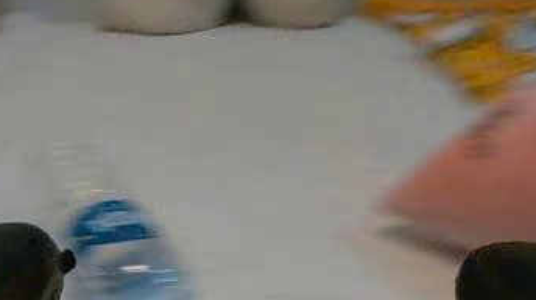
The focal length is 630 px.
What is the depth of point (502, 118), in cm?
39.7
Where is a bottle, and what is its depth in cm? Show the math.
Pixel: (133, 291)
Opposite edges: (75, 281), (163, 235)
Size in pixels = √((163 − 75)² + (281 − 235)²) = 99 px
Real size ≈ 6.2 cm
Distance = focal length × real size ÷ size in pixels = 630 × 6.2 ÷ 99 = 39.5 cm
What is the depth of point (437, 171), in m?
0.410
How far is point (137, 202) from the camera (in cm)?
51.5
